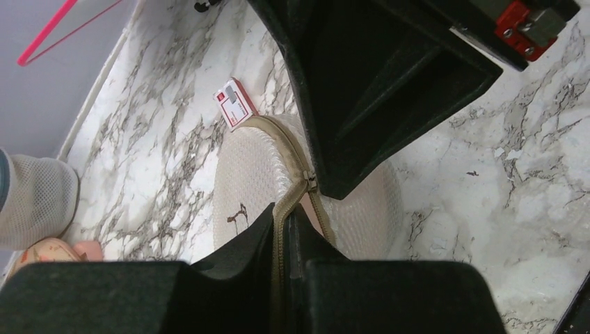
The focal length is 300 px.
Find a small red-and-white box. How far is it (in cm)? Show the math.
Location: (232, 99)
Edges: (221, 110), (247, 95)
Apparent span = √((247 - 221)² + (110 - 95)²) = 30 px
Physical span ≈ 3.9 cm
Depth = focal length × physical span / apparent span = 300 × 3.9 / 30 = 39.0 cm
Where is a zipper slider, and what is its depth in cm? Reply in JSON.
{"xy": [308, 177], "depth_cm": 13.9}
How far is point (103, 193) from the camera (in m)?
0.49
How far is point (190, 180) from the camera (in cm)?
40.0
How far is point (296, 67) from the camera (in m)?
0.09
